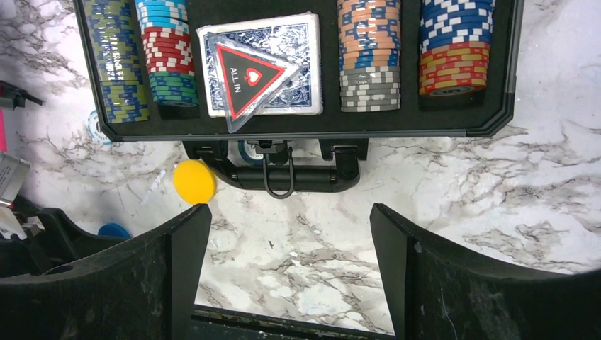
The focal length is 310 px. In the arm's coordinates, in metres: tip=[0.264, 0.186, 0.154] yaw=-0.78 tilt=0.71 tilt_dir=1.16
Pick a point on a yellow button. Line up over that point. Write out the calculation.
Yellow button: at (195, 182)
Going straight down, the gripper lands at: (334, 167)
Gap right in the image ≈ -0.156 m
Gap up in the image ≈ -0.031 m
Image right, in the arm's axes = (cos(yaw), sin(yaw)) = (cos(-0.78), sin(-0.78)) = (0.711, -0.703)
Image up, in the arm's axes = (-sin(yaw), cos(yaw)) = (0.703, 0.711)
Move = gap right × image right + gap up × image up = -0.156 × (0.711, -0.703) + (-0.031) × (0.703, 0.711) = (-0.133, 0.088) m
New position = tip + move = (0.264, 0.186) + (-0.133, 0.088) = (0.131, 0.274) m
Length of the move = √((-0.133)² + 0.088²) = 0.159 m
Already lined up (within 0.02 m)? 0.159 ≥ 0.02, so no
